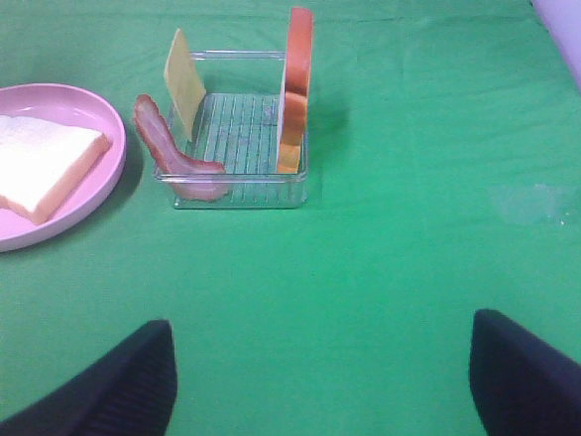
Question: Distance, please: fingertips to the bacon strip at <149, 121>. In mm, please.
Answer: 350 mm

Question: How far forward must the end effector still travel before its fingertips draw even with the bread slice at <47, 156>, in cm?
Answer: 35.6 cm

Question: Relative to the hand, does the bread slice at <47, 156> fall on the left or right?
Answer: left

